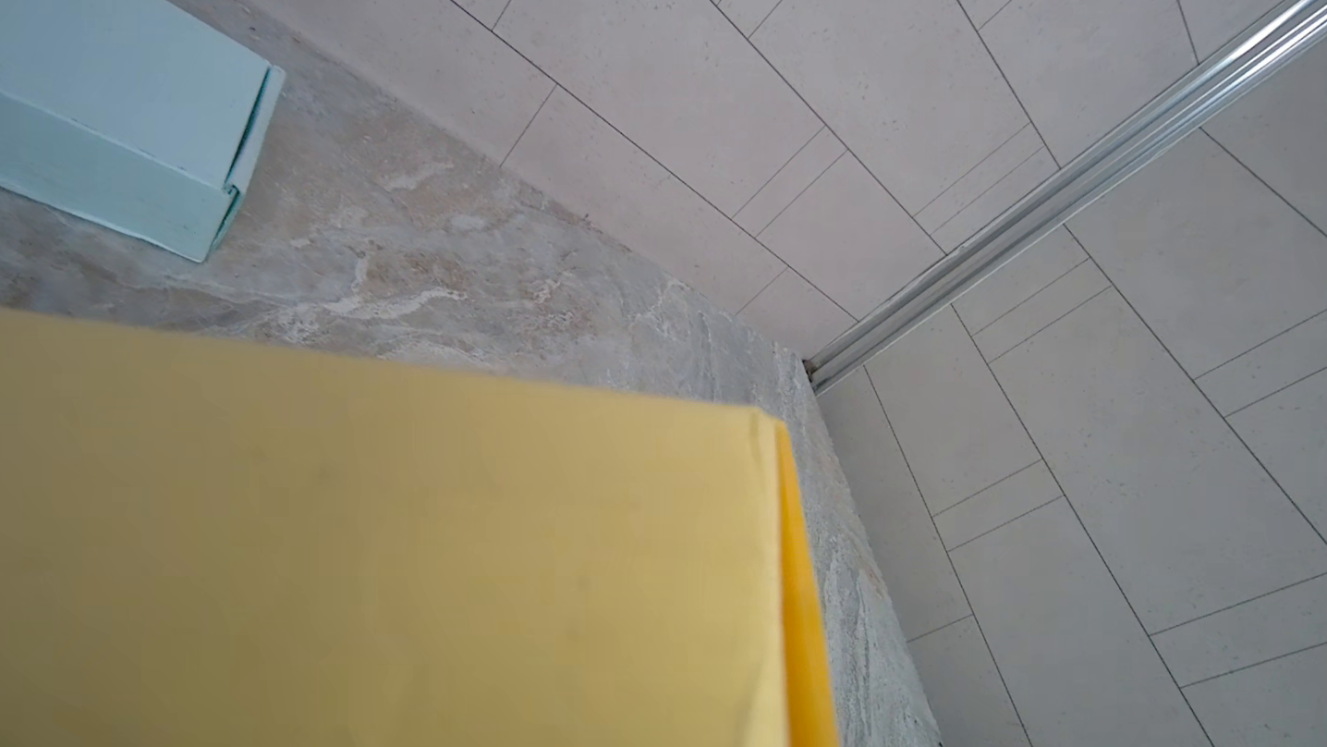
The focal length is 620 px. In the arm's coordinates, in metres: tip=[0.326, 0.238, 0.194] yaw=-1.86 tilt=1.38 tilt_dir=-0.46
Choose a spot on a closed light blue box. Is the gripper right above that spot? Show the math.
Closed light blue box: at (8, 65)
Going straight down, the gripper lands at: (663, 732)
Gap right in the image: about -0.202 m
Gap up in the image: about 0.209 m
Image right, in the arm's axes = (cos(yaw), sin(yaw)) = (cos(-1.86), sin(-1.86)) = (-0.285, -0.958)
Image up, in the arm's axes = (-sin(yaw), cos(yaw)) = (0.958, -0.285)
Move = gap right * image right + gap up * image up = -0.202 * (-0.285, -0.958) + 0.209 * (0.958, -0.285) = (0.258, 0.134) m
Goal = tip + move = (0.326, 0.238) + (0.258, 0.134) = (0.584, 0.372) m
Distance to move = sqrt(0.258^2 + 0.134^2) = 0.291 m
Lined up (within 0.02 m)? 0.291 >= 0.02, so no
